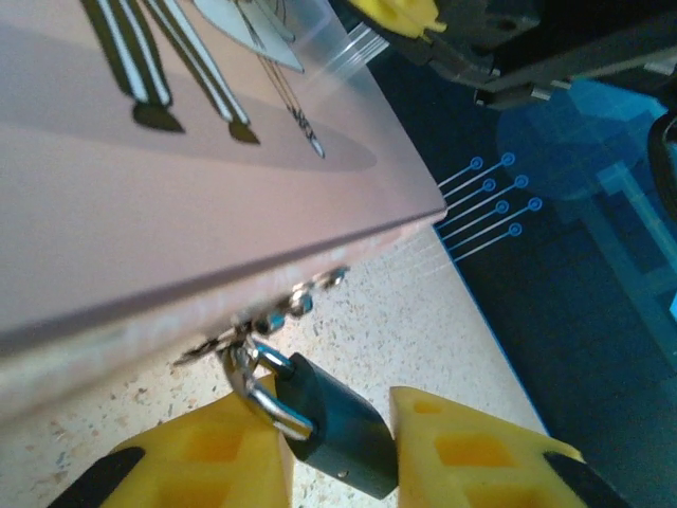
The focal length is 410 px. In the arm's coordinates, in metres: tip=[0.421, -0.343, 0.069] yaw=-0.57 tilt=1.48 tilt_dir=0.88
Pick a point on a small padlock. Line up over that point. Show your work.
Small padlock: pixel (336, 429)
Going straight down, the gripper lands at: (183, 475)
Gap right in the picture ≈ -0.011 m (measured parallel to the ground, though from here the point appears right of the landing spot)
Gap up in the picture ≈ -0.014 m (measured parallel to the ground, though from here the point appears above the landing spot)
Picture right, in the arm's axes = (cos(yaw), sin(yaw)) = (cos(-0.57), sin(-0.57)) = (0.842, -0.540)
Picture up, in the arm's axes = (-sin(yaw), cos(yaw)) = (0.540, 0.842)
Move = gap right × picture right + gap up × picture up = -0.011 × (0.842, -0.540) + (-0.014) × (0.540, 0.842) = (-0.017, -0.006) m
Target = tip + move = (0.421, -0.343) + (-0.017, -0.006) = (0.404, -0.349) m
Length of the move = √((-0.017)² + (-0.006)²) = 0.018 m
Lined up already (within 0.02 m)? 0.018 < 0.02, so yes
